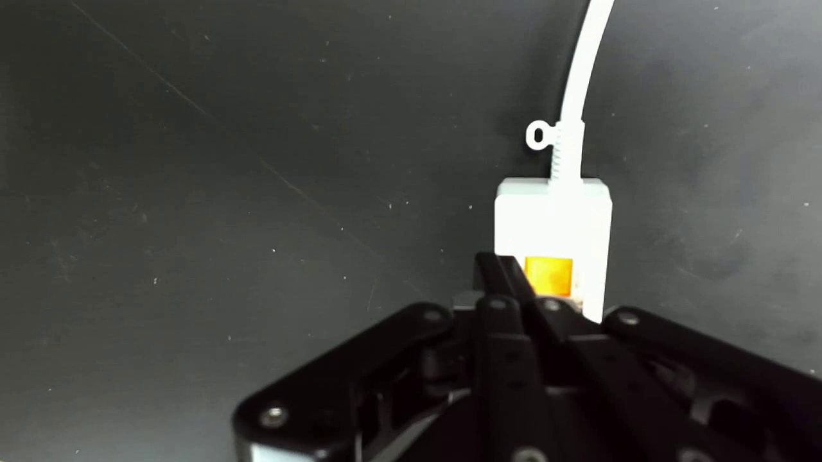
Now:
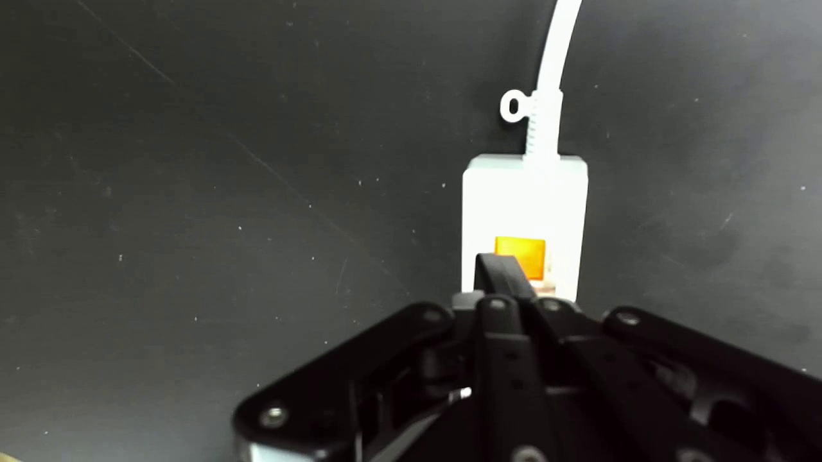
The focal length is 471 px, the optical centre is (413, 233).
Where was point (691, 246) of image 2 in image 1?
[705, 258]
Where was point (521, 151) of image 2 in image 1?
[546, 176]
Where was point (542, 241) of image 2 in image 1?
[569, 260]
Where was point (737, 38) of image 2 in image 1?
[742, 71]
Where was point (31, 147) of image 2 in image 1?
[68, 178]
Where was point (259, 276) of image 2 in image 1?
[291, 295]
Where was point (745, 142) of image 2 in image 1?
[752, 163]
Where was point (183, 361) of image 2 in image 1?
[216, 378]
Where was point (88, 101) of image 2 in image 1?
[125, 133]
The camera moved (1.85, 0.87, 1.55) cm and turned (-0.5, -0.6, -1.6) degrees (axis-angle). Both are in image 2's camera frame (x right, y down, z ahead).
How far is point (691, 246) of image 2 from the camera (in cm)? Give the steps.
Same point in image 1: (705, 258)
Lens distortion: small
Corrected for the turn = (705, 258) rotated by (0.5, 0.6, 1.6) degrees = (711, 262)
Parallax in x = 711 - 691 = 20 px
Pixels from centre = 711 - 413 = 298 px
Depth = (focal length × move right - pixels from centre × move ahead) / parallax = (471 × 1.85 - 298 × 1.55) / 20 = (871.35 - 461.9) / 20 = 409.45 / 20 = 20.5 cm
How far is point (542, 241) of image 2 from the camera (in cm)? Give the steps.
Same point in image 1: (569, 260)
Lens distortion: small
Corrected for the turn = (569, 260) rotated by (0.5, 0.6, 1.6) degrees = (574, 260)
Parallax in x = 574 - 542 = 32 px
Pixels from centre = 574 - 413 = 161 px
Depth = (focal length × move right - pixels from centre × move ahead) / parallax = (471 × 1.85 - 161 × 1.55) / 32 = (871.35 - 249.55) / 32 = 621.8 / 32 = 19.4 cm
